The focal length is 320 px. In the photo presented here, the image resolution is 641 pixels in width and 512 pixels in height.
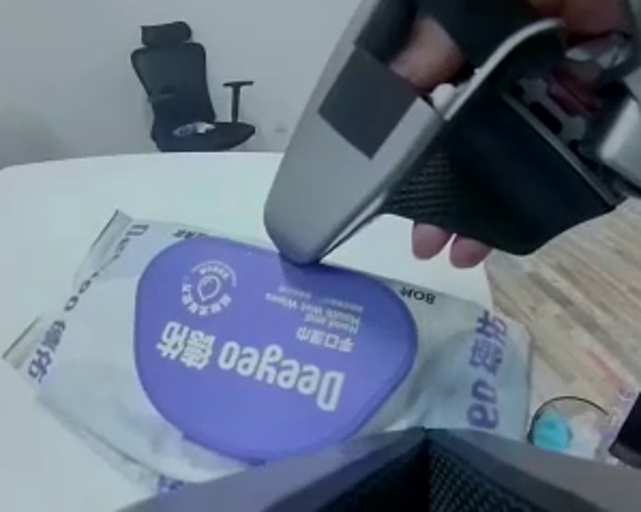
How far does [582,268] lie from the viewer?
1412mm

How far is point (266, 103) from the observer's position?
8.038 feet

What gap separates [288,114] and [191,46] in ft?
2.803

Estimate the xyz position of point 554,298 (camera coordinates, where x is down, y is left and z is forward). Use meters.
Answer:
(0.199, -1.098, 1.259)

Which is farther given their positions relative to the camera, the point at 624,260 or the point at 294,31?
the point at 294,31

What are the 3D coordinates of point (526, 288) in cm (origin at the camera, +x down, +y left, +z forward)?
(15.1, -98.9, 135.0)

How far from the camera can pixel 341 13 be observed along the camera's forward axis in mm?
2187

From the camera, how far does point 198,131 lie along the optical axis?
217.1 centimetres

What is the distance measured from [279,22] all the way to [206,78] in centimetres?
63.9

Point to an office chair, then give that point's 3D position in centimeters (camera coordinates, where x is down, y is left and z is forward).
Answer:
[185,88], at (-109.5, 94.0, 210.5)

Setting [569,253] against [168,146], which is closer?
[569,253]

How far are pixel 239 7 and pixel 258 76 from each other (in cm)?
50.4

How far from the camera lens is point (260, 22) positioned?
2.127 metres

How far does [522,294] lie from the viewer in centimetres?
131.6

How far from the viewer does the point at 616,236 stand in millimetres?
1640

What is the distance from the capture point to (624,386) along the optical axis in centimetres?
81.4

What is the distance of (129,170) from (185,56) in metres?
2.092

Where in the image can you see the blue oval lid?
[269, 343]
